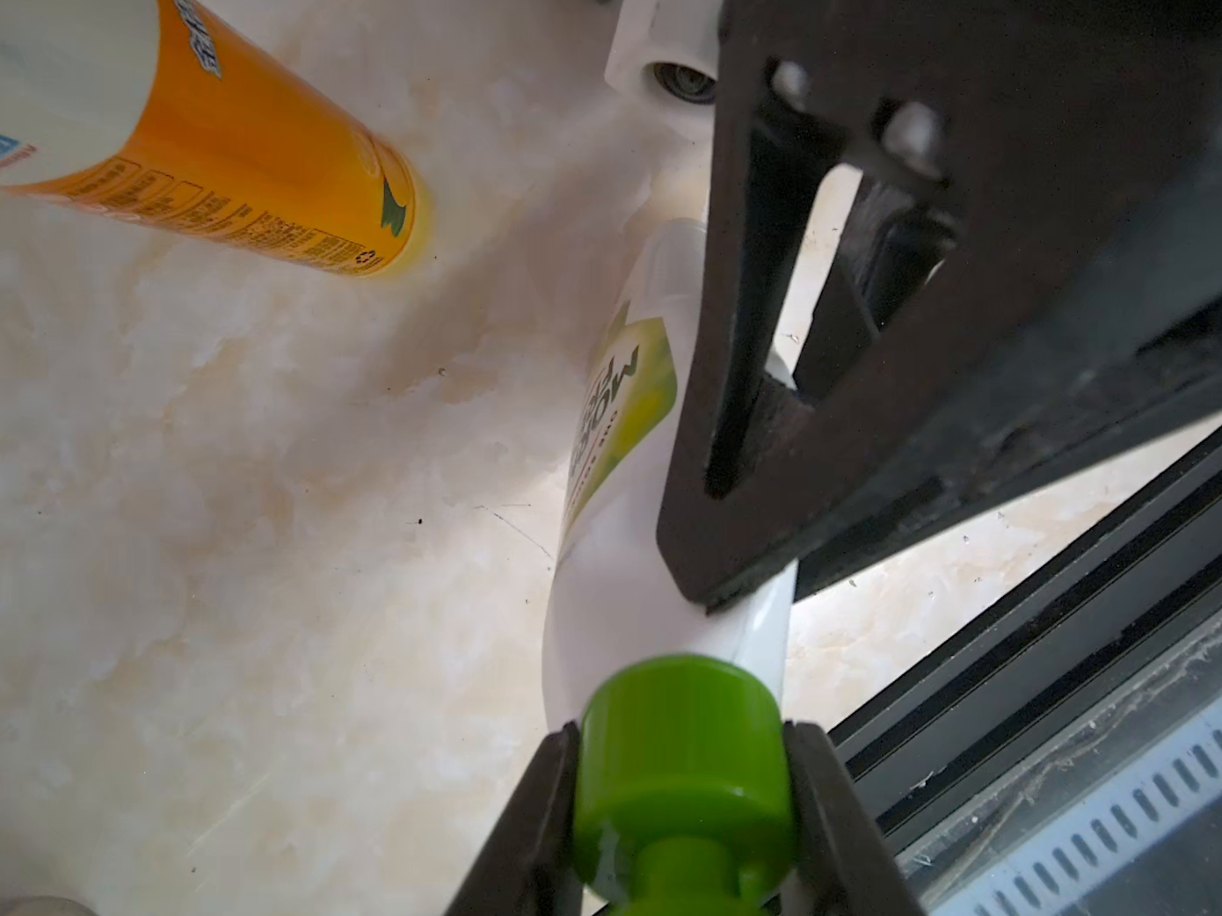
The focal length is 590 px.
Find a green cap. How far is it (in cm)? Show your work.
Position in the image: (680, 804)
Edge pixels: (574, 819), (793, 819)
Size in pixels = 793 - 574 = 219 px
Actual size ≈ 2.7 cm
Depth = focal length × actual size / size in pixels = 590 × 2.7 / 219 = 7.3 cm
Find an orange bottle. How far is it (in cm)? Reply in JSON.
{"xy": [25, 65], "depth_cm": 9.3}
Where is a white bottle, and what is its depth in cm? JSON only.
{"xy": [645, 369], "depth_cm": 14.0}
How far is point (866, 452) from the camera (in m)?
0.07
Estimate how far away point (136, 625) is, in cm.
27.1
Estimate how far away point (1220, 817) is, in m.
0.28
